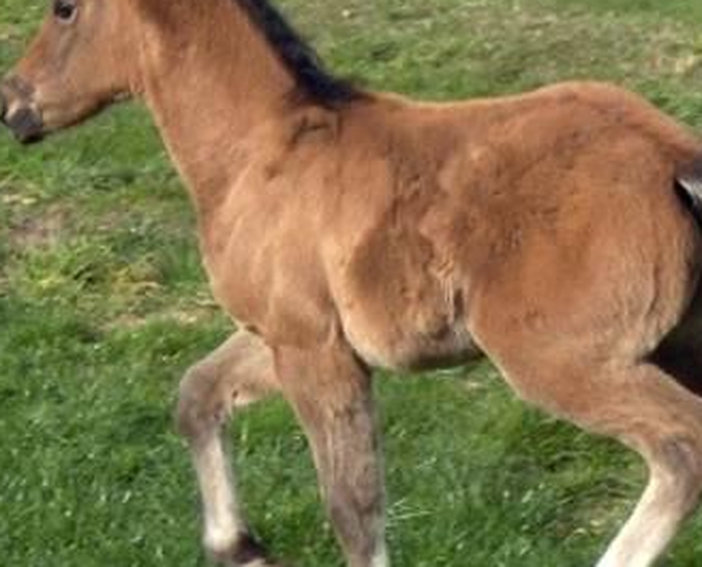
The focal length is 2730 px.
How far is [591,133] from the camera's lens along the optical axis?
6.02 m

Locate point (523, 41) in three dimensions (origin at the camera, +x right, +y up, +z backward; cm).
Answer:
(82, 116, -1301)

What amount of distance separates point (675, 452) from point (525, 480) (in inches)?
75.1

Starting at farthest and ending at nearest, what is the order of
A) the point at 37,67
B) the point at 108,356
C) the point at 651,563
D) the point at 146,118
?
the point at 146,118
the point at 108,356
the point at 37,67
the point at 651,563

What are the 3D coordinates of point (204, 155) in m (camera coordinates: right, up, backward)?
(-0.35, 0.31, -6.60)

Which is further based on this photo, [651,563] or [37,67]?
[37,67]

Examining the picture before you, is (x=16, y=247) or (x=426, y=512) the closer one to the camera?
(x=426, y=512)

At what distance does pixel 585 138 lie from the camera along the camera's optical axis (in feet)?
19.7

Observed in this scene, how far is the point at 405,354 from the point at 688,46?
6945mm

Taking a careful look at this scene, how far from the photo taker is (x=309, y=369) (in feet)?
20.5

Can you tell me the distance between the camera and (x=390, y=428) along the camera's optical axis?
8054 mm

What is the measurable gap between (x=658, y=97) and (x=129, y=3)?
5.43 meters

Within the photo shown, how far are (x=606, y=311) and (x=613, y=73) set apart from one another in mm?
6706

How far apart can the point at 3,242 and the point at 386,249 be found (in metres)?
4.33

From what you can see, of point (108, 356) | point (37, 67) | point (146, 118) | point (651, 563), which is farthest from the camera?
point (146, 118)

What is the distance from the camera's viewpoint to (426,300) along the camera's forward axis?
6061 mm

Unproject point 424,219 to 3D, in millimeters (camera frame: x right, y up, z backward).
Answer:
(165, 143, -6091)

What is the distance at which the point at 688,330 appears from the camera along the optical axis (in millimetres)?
6095

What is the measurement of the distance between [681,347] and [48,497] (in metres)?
2.02

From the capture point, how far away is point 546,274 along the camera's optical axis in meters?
5.87

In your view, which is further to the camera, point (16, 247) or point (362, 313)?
point (16, 247)

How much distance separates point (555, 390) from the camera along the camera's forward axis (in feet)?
19.2

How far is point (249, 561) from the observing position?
649 cm
